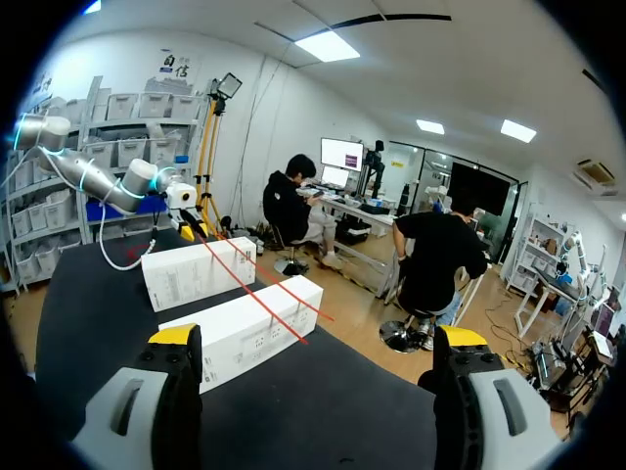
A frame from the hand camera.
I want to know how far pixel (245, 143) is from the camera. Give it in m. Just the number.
2.42

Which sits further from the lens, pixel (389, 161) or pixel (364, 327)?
pixel (389, 161)

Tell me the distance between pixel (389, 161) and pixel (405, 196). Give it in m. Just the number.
1.41

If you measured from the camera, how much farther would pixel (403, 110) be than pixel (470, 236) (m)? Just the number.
2.28

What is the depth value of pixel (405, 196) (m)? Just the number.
4.69

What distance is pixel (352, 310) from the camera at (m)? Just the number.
1.69

